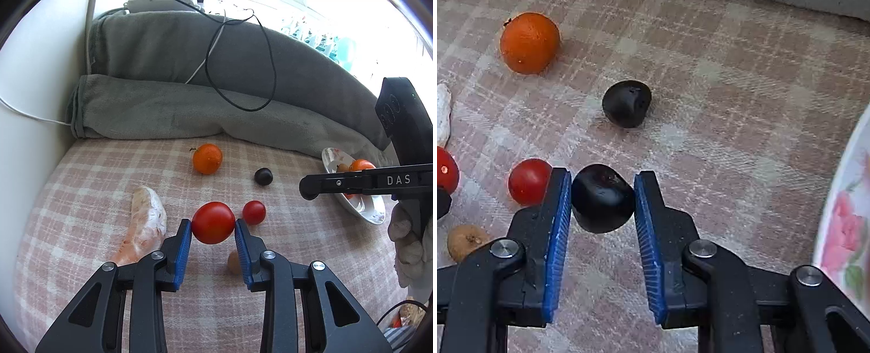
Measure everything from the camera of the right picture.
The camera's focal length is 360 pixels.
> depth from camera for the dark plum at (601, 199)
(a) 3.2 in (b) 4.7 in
b
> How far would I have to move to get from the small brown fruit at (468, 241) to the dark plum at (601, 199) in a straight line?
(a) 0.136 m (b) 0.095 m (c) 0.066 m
b
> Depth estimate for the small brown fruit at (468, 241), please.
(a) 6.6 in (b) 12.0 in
a
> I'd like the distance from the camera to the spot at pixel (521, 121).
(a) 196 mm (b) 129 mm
a
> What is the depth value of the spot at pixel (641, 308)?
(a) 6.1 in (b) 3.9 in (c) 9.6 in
a
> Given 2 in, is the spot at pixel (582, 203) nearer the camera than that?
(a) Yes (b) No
b
